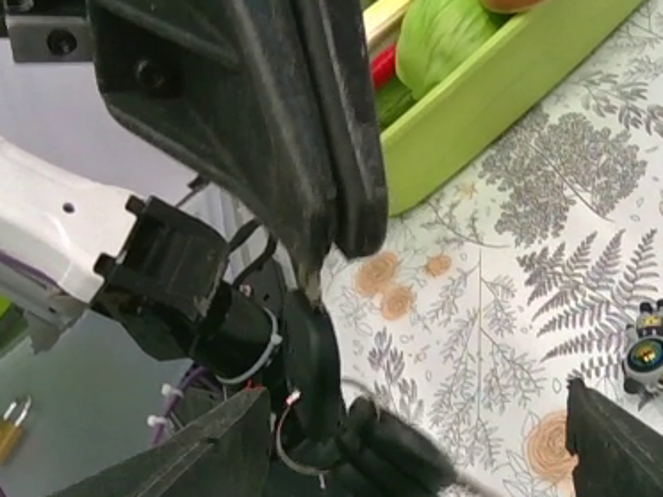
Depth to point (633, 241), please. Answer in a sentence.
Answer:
Point (633, 241) appears at a camera distance of 39.6 centimeters.
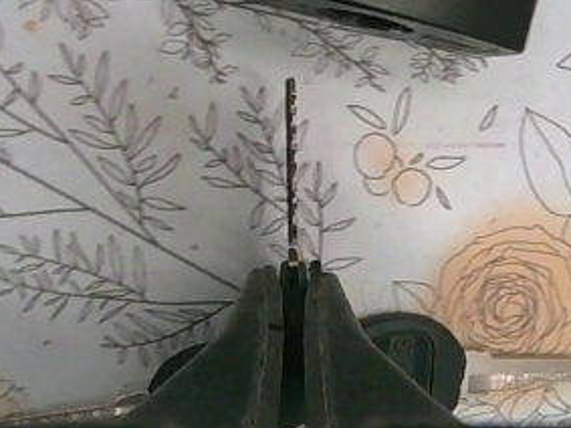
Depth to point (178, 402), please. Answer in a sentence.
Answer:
Point (178, 402) appears at a camera distance of 8.6 centimeters.
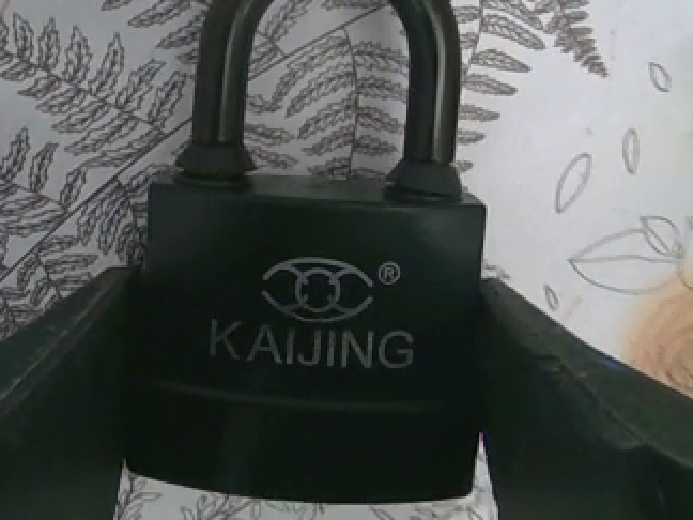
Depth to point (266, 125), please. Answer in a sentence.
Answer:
Point (266, 125) appears at a camera distance of 14.6 centimeters.
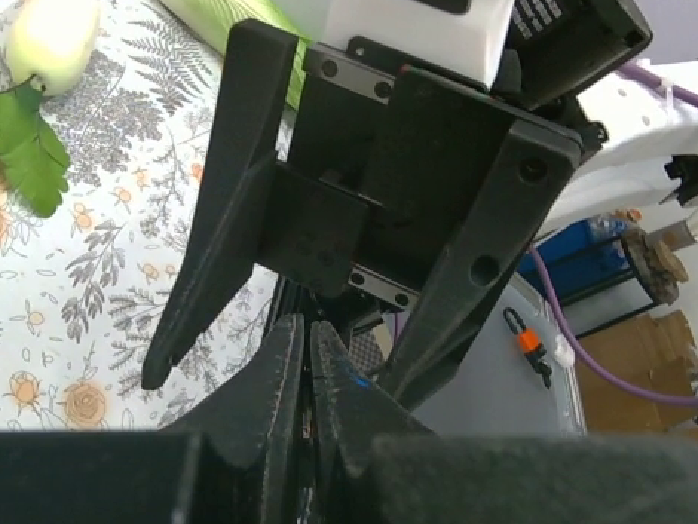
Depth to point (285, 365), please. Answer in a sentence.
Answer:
Point (285, 365) appears at a camera distance of 10.6 centimeters.
